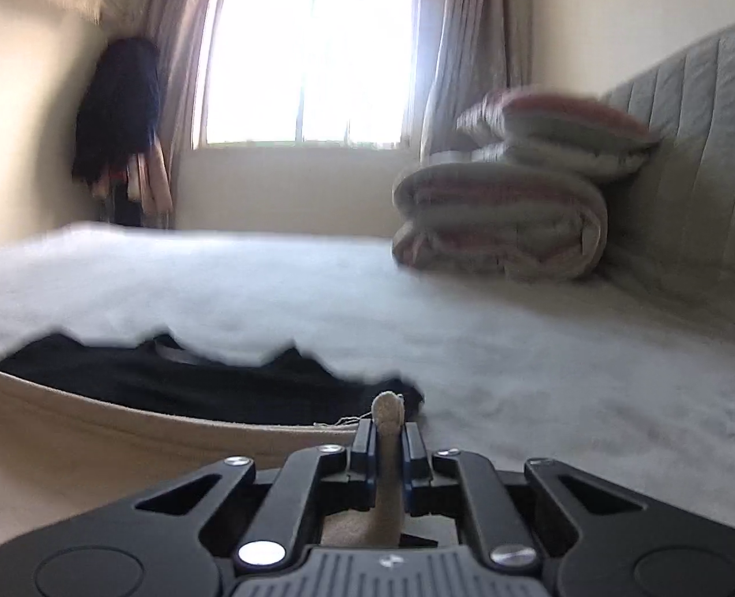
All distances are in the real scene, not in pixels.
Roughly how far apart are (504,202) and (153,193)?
7.045ft

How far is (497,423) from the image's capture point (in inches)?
11.65

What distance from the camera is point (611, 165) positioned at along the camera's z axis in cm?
86.9

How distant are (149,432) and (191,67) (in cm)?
278.5

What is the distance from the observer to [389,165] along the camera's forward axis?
2349 mm

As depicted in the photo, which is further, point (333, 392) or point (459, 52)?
point (459, 52)

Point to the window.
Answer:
(312, 59)

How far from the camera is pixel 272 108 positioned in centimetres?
244.9

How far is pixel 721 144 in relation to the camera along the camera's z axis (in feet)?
1.841

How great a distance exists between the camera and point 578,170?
0.877 meters

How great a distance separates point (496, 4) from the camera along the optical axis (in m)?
1.980

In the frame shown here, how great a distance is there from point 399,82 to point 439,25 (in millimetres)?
443

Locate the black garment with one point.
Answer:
[183,376]

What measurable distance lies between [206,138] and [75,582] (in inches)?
112.19

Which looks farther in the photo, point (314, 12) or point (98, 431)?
point (314, 12)

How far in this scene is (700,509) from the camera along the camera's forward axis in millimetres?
176

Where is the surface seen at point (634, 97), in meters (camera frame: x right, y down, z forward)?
(0.735, -0.581, 0.939)

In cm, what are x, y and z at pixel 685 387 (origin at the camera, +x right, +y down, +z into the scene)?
(31.4, 8.3, 33.5)

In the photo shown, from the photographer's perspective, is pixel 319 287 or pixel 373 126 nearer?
pixel 319 287

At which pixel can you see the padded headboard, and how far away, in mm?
[732, 174], 523 mm
